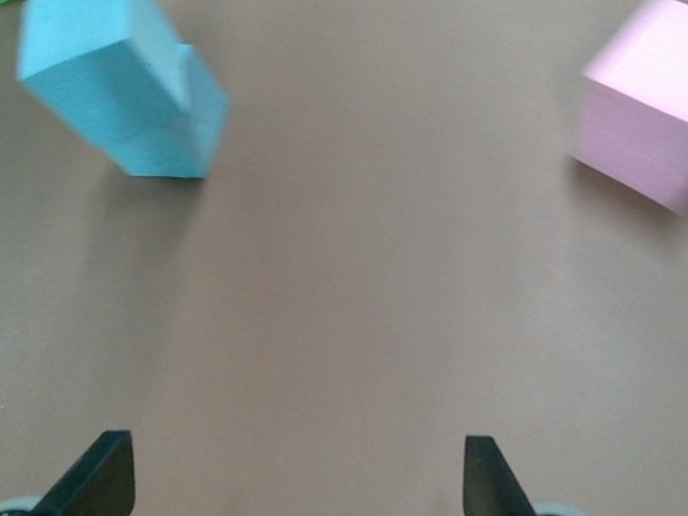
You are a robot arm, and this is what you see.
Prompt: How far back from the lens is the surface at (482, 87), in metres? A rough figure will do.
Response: Roughly 0.35 metres.

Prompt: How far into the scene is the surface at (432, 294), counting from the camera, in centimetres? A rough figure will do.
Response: Looks like 30 centimetres.

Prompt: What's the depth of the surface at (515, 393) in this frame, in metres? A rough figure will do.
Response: Maybe 0.27 metres.

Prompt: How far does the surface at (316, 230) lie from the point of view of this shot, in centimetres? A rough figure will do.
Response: The depth is 33 centimetres.

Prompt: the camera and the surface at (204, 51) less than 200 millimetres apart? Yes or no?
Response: no

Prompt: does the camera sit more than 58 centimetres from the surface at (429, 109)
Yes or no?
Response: no

